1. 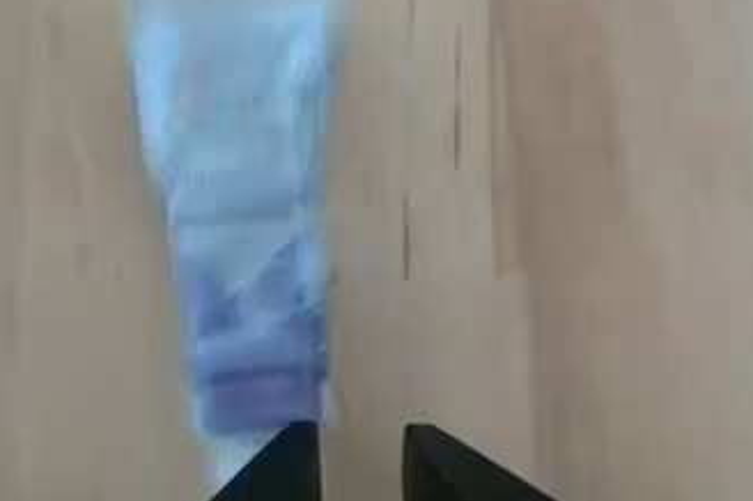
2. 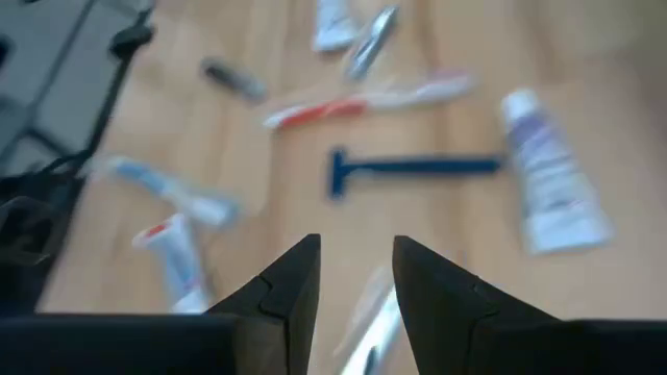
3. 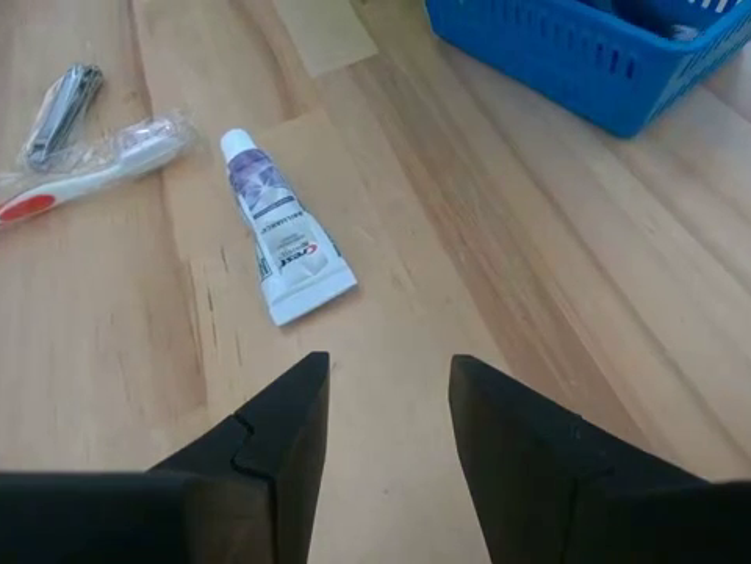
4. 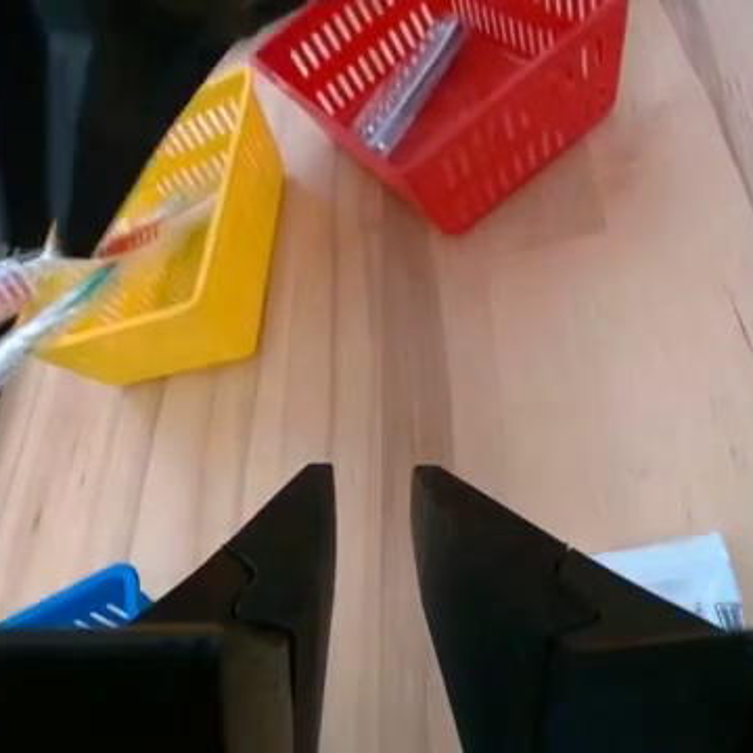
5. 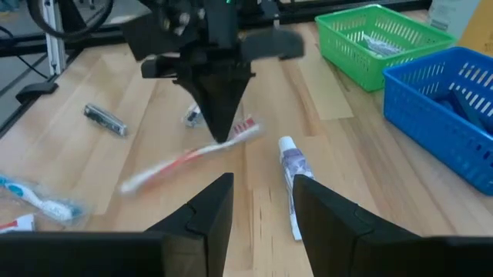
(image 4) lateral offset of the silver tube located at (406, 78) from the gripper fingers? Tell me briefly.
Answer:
1.4 inches to the right, roughly.
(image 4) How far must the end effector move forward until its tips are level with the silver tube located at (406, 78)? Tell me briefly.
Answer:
Roughly 10.6 inches.
